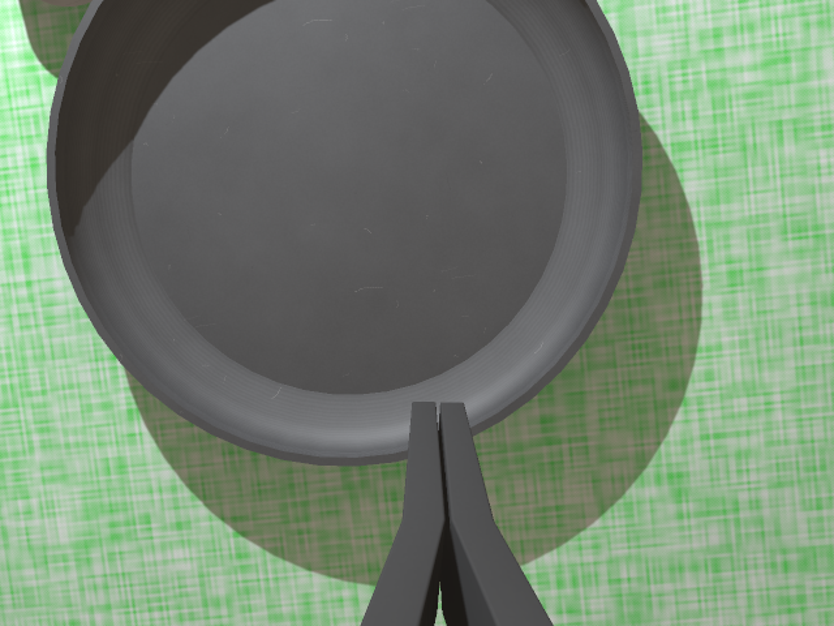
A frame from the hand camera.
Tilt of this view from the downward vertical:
5 deg
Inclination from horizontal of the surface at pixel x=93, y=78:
46 deg
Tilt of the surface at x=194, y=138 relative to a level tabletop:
0 deg
